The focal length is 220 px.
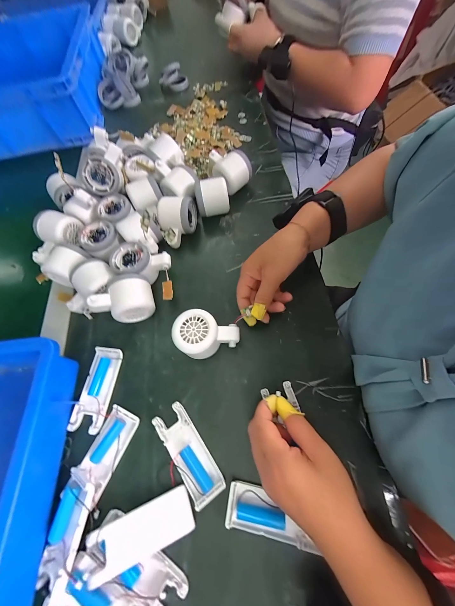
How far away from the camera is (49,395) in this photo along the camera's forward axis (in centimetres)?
24.1

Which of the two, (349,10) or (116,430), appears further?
(349,10)

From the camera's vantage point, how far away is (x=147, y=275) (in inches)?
13.08

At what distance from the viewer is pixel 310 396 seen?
0.275 meters

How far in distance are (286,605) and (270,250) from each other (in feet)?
1.194

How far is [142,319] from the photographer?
33.1cm

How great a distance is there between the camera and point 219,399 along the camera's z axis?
28.0 cm

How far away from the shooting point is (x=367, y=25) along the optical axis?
394 mm

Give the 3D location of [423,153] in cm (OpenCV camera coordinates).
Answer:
(21.5, -16.4, 23.6)

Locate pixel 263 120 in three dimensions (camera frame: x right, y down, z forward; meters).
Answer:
(0.082, -0.418, 0.494)

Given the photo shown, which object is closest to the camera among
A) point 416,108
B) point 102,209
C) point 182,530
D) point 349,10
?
point 182,530

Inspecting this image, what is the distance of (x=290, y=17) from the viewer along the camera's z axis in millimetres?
468

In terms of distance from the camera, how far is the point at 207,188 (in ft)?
1.177

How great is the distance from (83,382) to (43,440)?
0.241ft

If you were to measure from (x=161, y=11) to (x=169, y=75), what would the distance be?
1.664ft

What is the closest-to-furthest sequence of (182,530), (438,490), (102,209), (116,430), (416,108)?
(438,490) < (182,530) < (116,430) < (102,209) < (416,108)

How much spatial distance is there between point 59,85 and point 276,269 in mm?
560

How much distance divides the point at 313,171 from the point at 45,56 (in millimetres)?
861

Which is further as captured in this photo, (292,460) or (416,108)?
(416,108)

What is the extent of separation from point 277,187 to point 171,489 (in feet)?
1.614

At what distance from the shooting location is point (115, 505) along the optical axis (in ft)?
0.810

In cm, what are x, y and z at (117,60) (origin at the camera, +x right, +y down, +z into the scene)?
(-29.3, -64.6, 57.3)

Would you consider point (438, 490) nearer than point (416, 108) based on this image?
Yes
